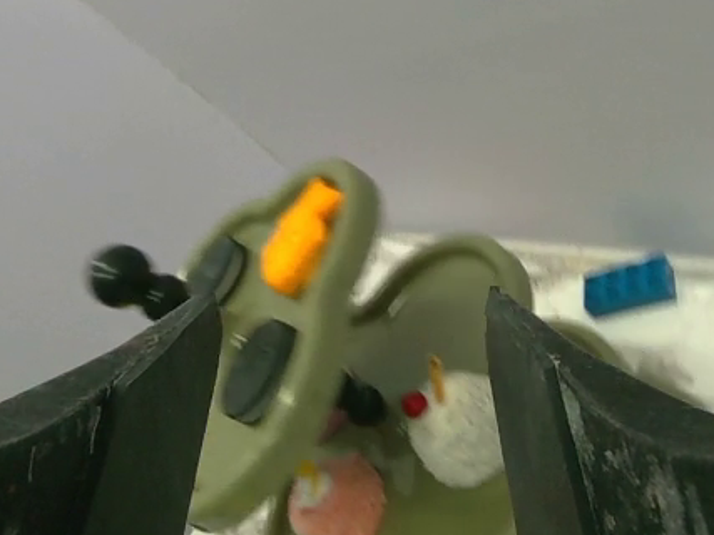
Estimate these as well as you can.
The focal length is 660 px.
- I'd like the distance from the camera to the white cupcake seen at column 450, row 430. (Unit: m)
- Depth: 0.319 meters.
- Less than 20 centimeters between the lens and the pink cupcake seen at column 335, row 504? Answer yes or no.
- no
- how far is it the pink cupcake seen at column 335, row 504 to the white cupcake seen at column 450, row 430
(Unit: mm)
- approx 83 millimeters
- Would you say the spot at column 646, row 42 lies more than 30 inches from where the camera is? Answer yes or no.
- no
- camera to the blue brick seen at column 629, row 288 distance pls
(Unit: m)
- It's roughly 0.479 meters from the lens.
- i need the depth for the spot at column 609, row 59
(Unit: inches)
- It's 13.2 inches away.
